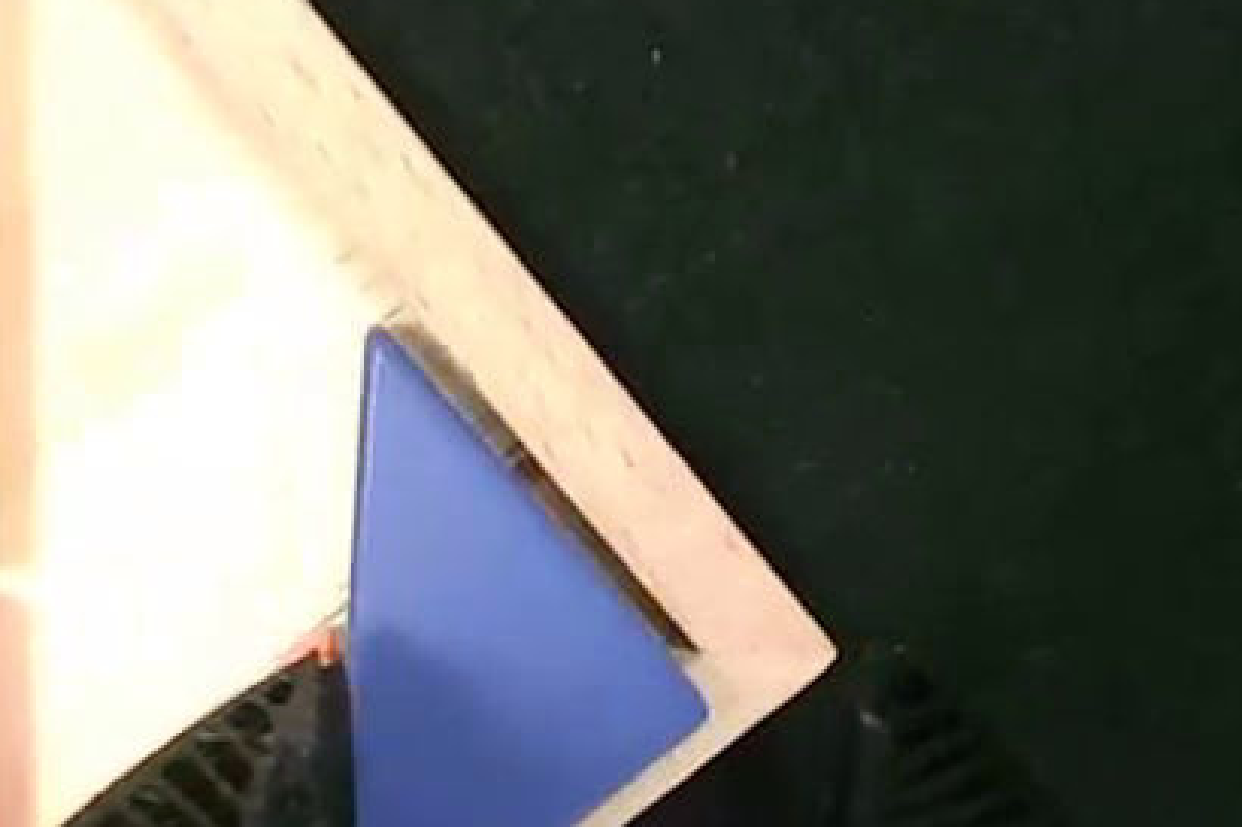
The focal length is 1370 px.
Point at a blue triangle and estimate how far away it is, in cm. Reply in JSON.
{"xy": [516, 692], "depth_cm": 13.0}
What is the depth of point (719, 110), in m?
0.128
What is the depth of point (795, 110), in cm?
12.9
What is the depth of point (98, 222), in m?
0.125
